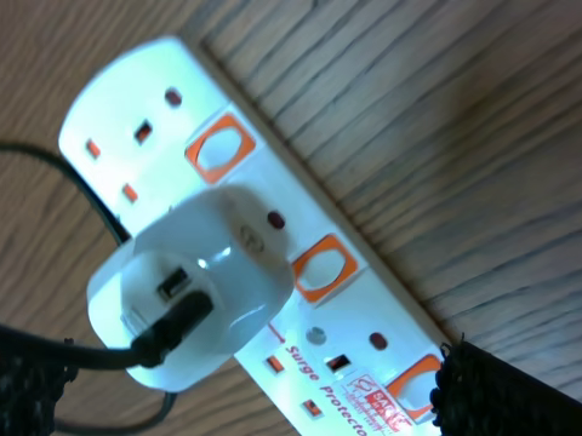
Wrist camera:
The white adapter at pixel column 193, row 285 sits 10.9 cm from the camera.
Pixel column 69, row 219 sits 19.0 cm from the camera.
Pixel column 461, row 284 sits 15.1 cm from the camera.
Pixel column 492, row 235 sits 14.3 cm from the camera.
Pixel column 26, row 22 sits 16.4 cm from the camera.
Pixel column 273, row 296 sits 11.2 cm from the camera.
